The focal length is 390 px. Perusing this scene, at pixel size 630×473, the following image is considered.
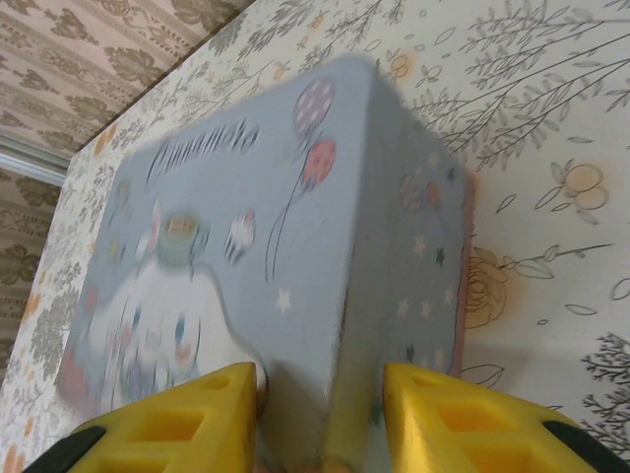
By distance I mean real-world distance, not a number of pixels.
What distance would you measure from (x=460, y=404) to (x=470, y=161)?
0.110 meters

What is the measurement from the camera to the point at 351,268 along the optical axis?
0.085 meters

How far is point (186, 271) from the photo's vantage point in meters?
0.126

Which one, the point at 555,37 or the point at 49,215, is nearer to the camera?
the point at 555,37

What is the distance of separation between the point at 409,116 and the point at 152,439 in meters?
0.101

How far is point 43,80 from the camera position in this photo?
486mm

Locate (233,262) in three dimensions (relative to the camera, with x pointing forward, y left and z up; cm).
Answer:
(11.2, 2.4, -0.8)

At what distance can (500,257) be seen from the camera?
137mm

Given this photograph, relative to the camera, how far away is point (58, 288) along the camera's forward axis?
1.606 feet

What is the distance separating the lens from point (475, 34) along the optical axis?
0.170 metres

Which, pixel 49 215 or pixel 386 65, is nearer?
pixel 386 65

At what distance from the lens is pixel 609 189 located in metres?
0.120

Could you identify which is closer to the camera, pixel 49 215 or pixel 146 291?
pixel 146 291

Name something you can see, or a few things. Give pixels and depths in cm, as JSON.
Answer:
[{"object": "pale blue tin", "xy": [295, 217], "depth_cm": 10.0}]

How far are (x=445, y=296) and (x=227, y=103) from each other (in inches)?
9.99

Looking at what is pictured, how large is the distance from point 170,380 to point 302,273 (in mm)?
60

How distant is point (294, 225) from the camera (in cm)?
9.9

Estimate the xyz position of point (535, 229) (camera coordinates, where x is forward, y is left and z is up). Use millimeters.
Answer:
(131, -75, 2)
